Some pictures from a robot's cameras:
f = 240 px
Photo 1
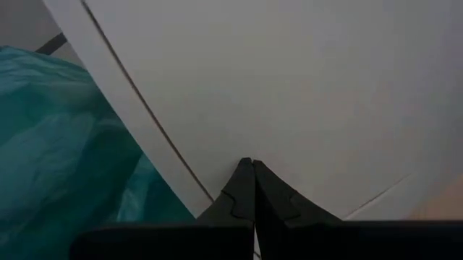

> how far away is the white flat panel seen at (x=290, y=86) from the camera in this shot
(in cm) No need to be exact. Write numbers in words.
twelve centimetres
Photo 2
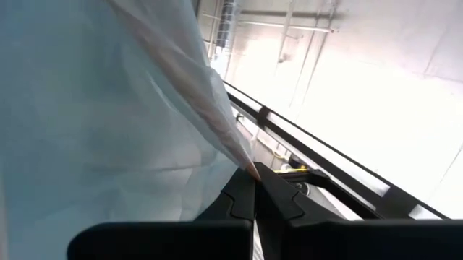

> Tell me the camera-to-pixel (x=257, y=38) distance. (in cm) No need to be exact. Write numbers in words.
three hundred fifty centimetres
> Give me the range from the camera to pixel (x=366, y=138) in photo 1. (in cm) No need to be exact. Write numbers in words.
fourteen centimetres
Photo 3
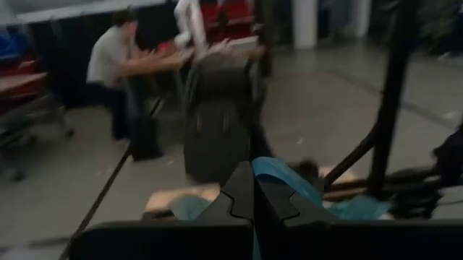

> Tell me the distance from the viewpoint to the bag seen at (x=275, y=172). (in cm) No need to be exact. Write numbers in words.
nine centimetres
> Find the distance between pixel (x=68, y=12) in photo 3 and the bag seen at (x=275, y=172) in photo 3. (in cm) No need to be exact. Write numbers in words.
five hundred thirty-two centimetres
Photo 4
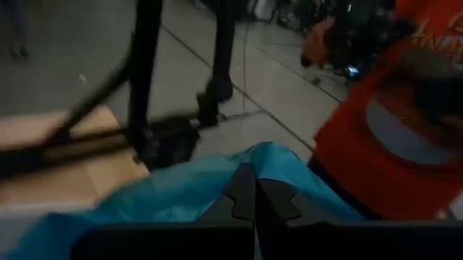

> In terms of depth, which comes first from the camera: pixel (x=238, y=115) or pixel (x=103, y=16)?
pixel (x=238, y=115)
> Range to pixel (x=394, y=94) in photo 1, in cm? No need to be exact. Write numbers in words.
fourteen centimetres
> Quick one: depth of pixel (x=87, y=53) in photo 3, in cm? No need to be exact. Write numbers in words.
four hundred twenty centimetres
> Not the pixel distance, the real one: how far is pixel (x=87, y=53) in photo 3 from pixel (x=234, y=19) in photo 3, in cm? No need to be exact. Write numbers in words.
two hundred seventy-five centimetres
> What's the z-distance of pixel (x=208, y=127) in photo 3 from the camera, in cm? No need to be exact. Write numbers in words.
twenty-one centimetres
